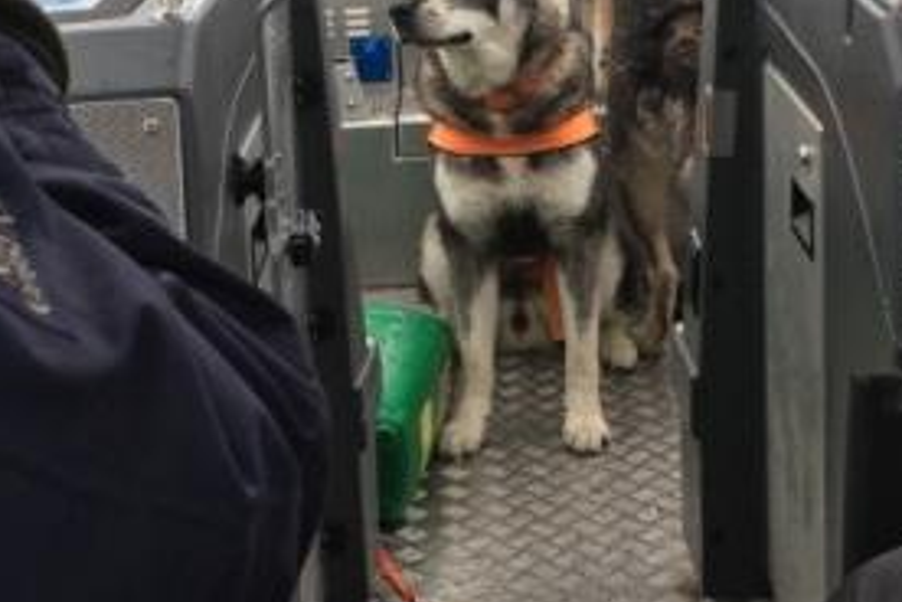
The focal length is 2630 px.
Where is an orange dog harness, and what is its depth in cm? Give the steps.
Location: (517, 139)
Edges: (429, 145), (599, 129)
Size in the image = √((599 - 429)² + (145 - 129)²) = 171 px
True size ≈ 23.9 cm
Depth = focal length × true size / size in the image = 2630 × 23.9 / 171 = 367.6 cm
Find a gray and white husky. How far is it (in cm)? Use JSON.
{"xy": [511, 165], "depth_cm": 366.0}
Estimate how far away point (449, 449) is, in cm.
358.3
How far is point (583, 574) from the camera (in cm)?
321.6
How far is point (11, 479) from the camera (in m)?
1.590
